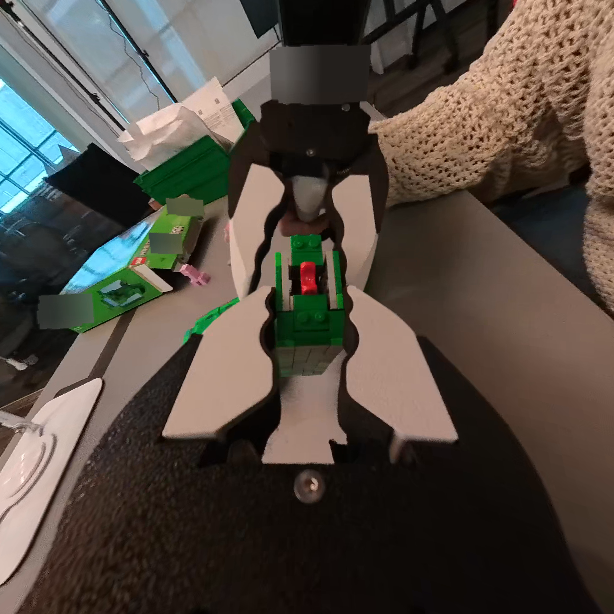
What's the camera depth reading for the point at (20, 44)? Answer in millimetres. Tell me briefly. About 2754 millimetres from the camera.
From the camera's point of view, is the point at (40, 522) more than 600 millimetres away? no
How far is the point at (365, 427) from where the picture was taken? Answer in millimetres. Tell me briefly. Around 69 millimetres.
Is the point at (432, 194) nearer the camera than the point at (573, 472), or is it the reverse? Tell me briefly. The nearer one is the point at (573, 472).
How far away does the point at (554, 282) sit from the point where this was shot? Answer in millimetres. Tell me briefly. 182 millimetres from the camera.
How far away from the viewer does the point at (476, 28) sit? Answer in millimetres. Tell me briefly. It's roughly 2408 millimetres from the lens.
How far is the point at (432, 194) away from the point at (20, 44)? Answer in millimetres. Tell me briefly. About 4840 millimetres, straight-line.
